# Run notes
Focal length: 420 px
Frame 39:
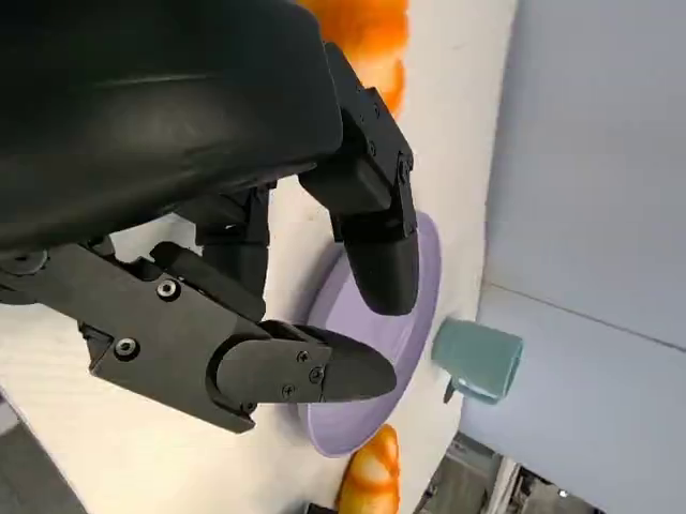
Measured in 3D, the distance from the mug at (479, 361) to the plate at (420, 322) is 15 centimeters.
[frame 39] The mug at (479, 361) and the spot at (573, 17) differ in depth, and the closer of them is the spot at (573, 17).
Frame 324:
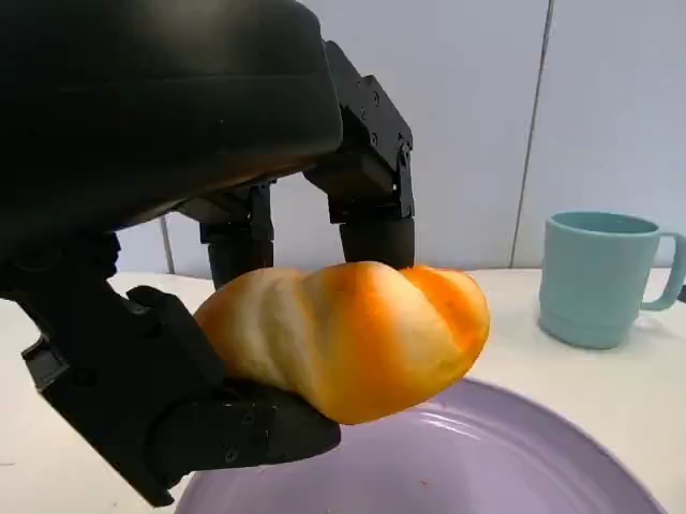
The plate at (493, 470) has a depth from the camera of 22 centimeters.
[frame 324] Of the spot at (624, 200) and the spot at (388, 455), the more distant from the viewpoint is the spot at (624, 200).
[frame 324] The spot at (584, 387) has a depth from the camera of 30 centimeters.
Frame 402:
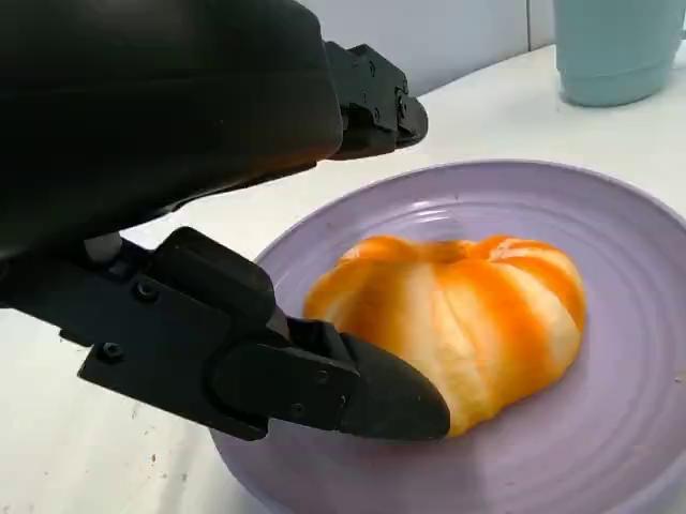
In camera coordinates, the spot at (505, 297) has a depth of 14 centimeters.
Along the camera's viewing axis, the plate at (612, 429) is 13 centimeters out.
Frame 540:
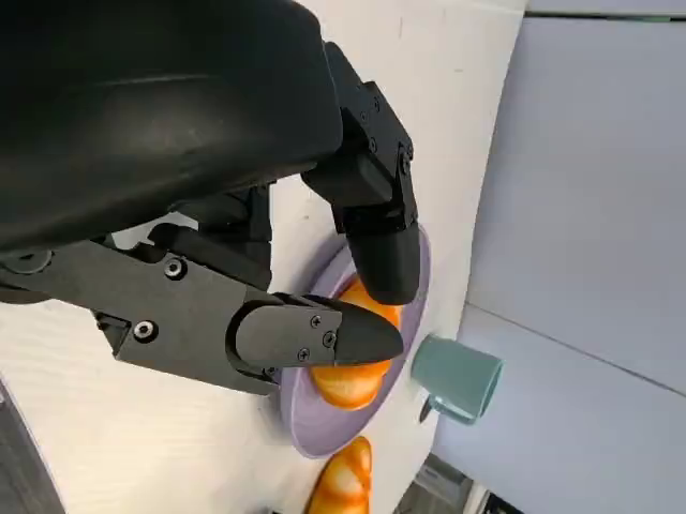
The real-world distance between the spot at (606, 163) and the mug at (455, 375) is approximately 31 centimeters.
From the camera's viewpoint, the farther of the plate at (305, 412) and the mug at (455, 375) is the mug.
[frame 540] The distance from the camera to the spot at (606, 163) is 48 centimeters.
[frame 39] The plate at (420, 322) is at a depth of 42 centimeters.
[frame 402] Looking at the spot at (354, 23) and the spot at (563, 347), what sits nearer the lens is the spot at (563, 347).
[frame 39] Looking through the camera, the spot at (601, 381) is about 62 centimeters away.
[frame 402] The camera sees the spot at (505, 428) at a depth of 15 centimeters.
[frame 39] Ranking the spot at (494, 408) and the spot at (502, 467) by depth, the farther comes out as the spot at (502, 467).
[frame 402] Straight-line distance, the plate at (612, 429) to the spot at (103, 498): 20 centimeters.
